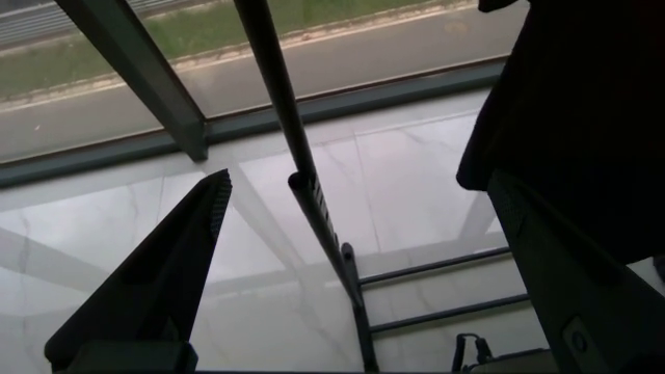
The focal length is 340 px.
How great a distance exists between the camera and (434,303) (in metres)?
0.980

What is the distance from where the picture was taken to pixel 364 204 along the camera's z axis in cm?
114.8

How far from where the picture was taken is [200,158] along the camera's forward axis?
4.212 ft

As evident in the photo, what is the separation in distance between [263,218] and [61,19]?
829mm

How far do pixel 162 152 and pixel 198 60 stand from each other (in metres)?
0.394

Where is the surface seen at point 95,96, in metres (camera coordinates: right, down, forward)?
(-0.847, -0.335, 1.217)

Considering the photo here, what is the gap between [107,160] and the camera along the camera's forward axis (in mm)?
1320

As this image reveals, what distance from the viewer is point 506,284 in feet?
3.221

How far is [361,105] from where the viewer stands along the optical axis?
130.2 cm

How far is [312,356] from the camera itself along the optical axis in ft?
3.107

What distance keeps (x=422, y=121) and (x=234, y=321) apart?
0.944m

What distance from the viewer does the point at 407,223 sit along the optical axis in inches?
43.25

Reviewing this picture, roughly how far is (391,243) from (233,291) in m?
0.515

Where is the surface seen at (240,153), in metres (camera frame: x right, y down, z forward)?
(-0.339, -0.135, 1.292)

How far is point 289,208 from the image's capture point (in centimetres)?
116.7

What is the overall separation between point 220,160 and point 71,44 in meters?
0.572

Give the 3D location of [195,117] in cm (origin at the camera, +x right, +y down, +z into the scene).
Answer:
(-50.1, -26.5, 126.8)

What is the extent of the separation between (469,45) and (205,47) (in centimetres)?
96.5

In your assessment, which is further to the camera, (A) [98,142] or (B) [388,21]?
(A) [98,142]

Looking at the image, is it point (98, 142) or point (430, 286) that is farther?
point (98, 142)

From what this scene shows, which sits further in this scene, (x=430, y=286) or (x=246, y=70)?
(x=246, y=70)
